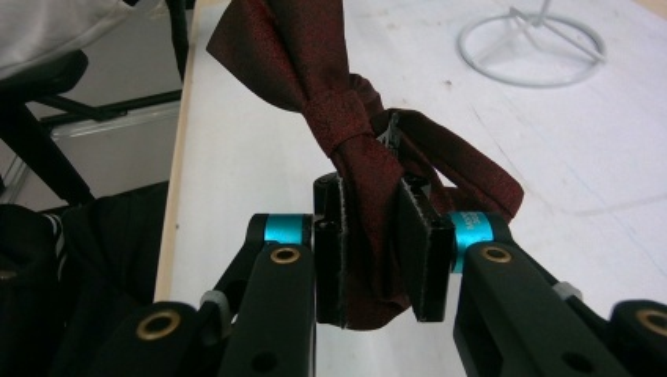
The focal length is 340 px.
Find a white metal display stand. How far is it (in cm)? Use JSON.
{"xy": [521, 35], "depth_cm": 36.7}
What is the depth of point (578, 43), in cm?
32.8
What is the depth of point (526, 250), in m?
0.219
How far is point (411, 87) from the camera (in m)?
0.334
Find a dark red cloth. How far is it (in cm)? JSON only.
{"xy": [276, 43], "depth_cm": 10.4}
